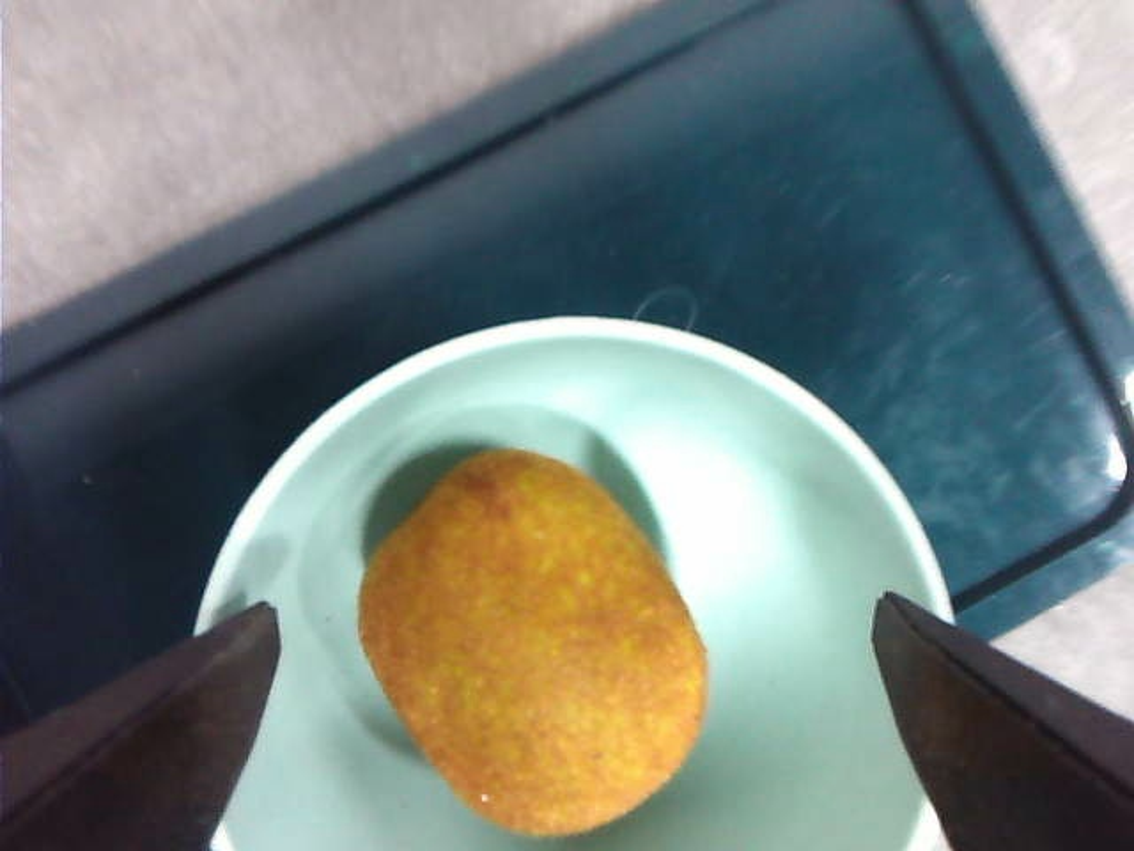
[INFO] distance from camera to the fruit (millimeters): 142
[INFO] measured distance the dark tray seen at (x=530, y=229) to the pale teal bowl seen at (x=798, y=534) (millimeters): 93
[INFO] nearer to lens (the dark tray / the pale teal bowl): pale teal bowl
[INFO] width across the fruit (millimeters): 57
